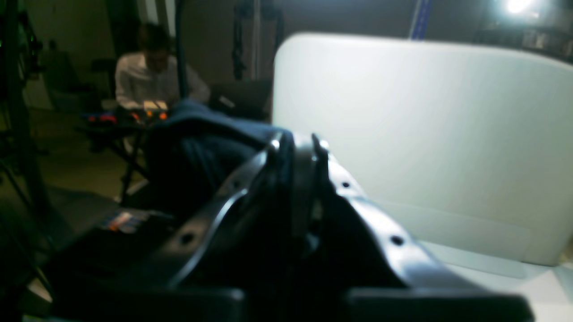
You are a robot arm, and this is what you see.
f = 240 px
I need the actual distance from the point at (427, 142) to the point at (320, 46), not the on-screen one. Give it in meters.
Around 0.326 m.

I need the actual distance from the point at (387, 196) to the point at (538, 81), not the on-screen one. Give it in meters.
Around 0.376 m.

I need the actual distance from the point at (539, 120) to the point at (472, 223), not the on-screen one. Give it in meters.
Around 0.268 m.

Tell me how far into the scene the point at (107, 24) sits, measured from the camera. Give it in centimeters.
Looks like 277.8 cm.

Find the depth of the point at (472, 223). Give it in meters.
0.601 m.

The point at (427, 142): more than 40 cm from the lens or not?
yes

